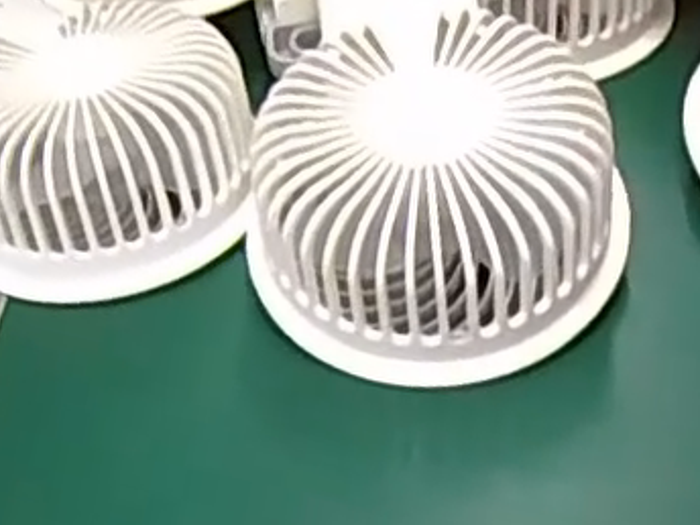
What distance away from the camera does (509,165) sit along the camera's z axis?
265 mm

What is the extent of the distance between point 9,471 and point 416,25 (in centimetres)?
54.0

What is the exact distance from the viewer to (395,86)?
27.8cm

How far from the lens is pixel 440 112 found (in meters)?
0.272

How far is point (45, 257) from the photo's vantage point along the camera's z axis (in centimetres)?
30.6

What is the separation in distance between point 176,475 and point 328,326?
1.726 feet

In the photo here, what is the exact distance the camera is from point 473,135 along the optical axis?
26.7cm

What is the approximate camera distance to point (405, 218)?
0.268 meters

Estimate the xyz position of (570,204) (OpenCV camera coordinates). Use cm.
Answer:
(4.6, -1.2, 26.3)

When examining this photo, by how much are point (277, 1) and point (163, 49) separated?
0.046m

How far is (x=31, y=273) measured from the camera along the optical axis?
0.309 m

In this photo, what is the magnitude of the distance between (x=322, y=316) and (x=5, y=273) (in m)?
0.087

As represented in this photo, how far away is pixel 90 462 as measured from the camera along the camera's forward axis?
764 millimetres

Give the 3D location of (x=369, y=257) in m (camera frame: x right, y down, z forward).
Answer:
(0.004, -0.001, 0.269)

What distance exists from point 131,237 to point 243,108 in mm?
49

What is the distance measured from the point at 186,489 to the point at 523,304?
0.548 meters

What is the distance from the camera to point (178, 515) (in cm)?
77.7

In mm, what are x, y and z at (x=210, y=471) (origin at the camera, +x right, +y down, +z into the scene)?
(-89, 134, 787)
